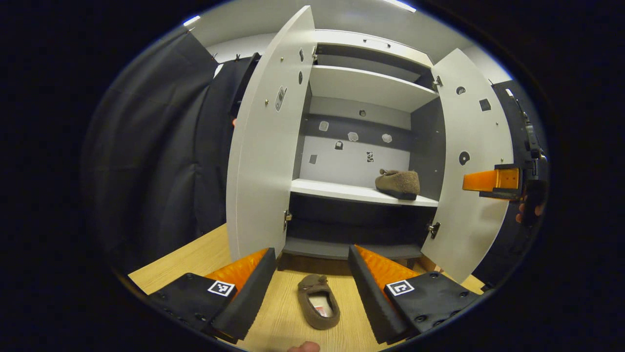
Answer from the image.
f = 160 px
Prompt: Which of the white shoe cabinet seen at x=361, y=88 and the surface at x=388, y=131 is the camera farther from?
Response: The surface at x=388, y=131

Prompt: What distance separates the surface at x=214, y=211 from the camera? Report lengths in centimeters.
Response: 101.3 centimeters

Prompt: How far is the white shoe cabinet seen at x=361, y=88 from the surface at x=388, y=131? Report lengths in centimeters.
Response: 29.3 centimeters

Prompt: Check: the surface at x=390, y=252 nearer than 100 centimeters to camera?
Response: Yes

